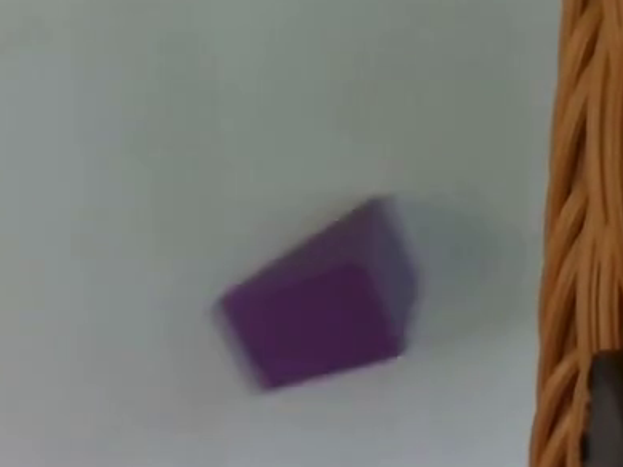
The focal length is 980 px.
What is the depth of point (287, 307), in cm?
25.3
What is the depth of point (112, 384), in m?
0.242
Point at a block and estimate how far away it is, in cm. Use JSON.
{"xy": [327, 307], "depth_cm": 25.1}
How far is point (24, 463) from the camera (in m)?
0.232
